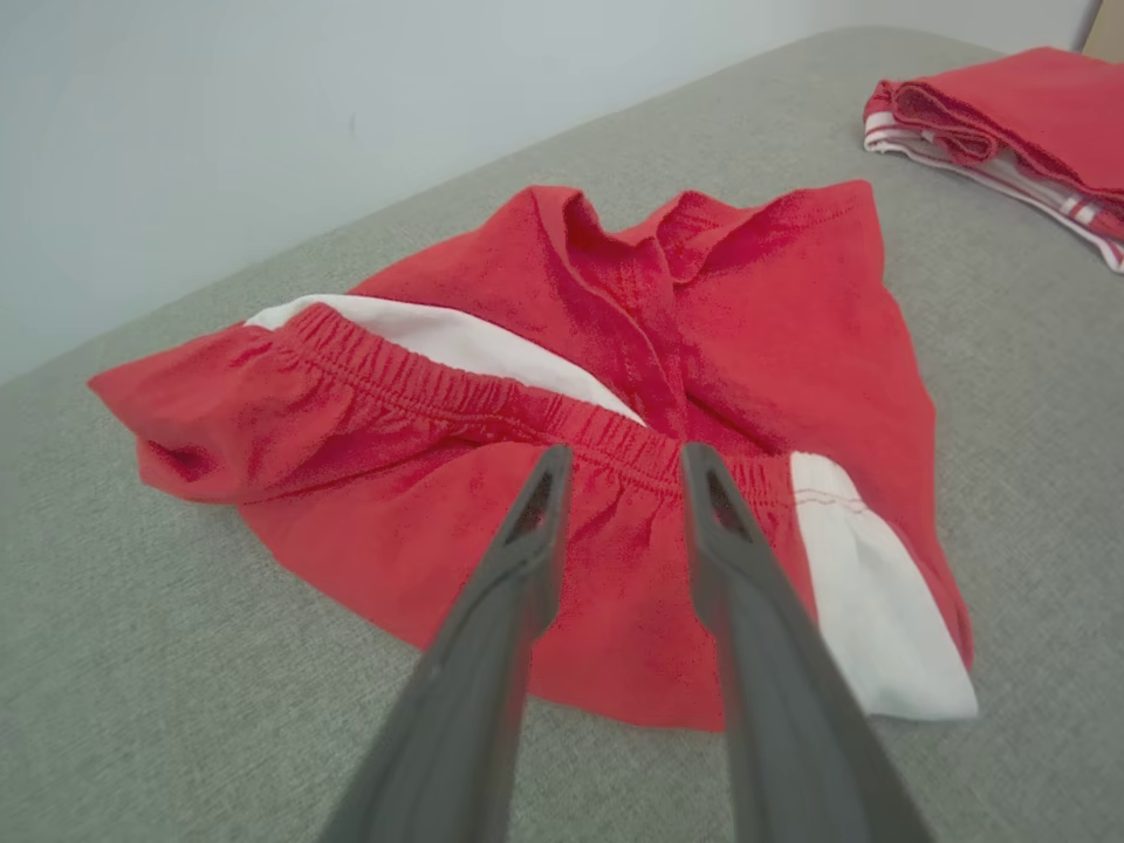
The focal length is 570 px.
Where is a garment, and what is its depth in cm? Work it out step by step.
Position in the image: (361, 413)
Edges: (150, 482), (933, 442)
Size in the image = sqrt((933 - 150)**2 + (482 - 442)**2) = 784 px
Actual size ~ 27.6 cm
Depth = focal length * actual size / size in the image = 570 * 27.6 / 784 = 20.1 cm
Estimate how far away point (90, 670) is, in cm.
17.7
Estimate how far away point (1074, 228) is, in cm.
26.8
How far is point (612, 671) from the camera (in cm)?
16.7
